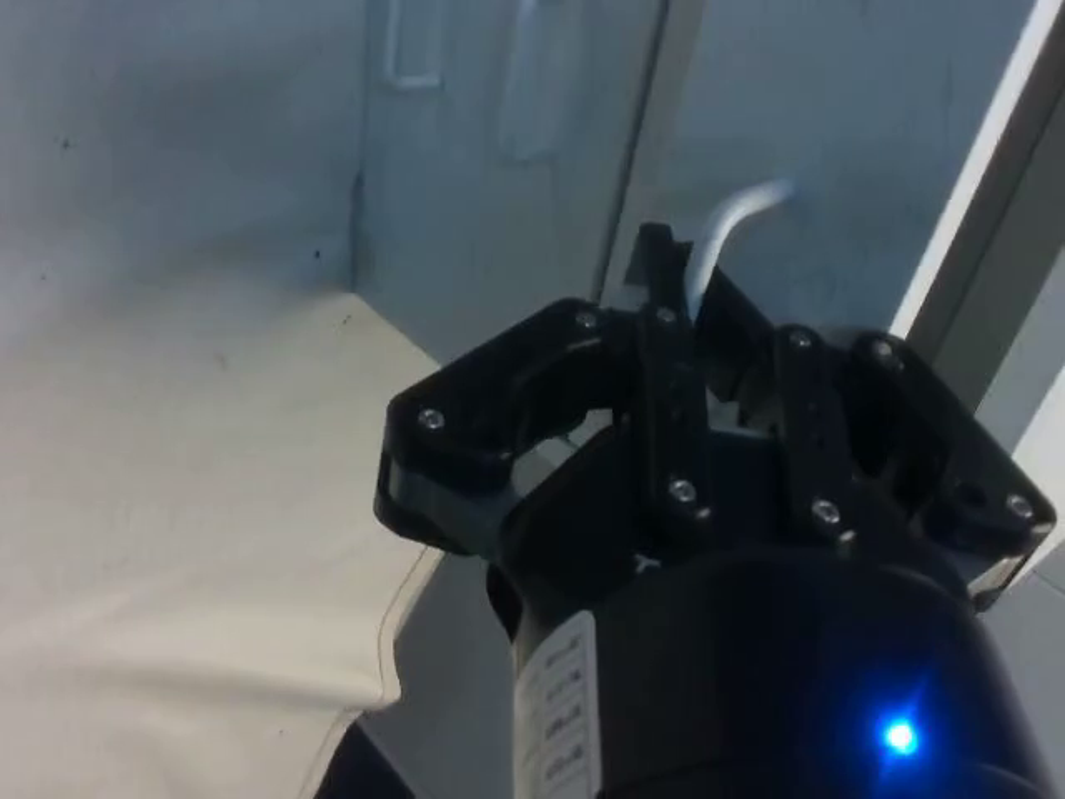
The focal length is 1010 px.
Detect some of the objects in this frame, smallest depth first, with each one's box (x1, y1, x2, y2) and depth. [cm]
1. grey metal cabinet: [354, 0, 669, 360]; 43.4 cm
2. cream cloth: [0, 0, 434, 799]; 62.8 cm

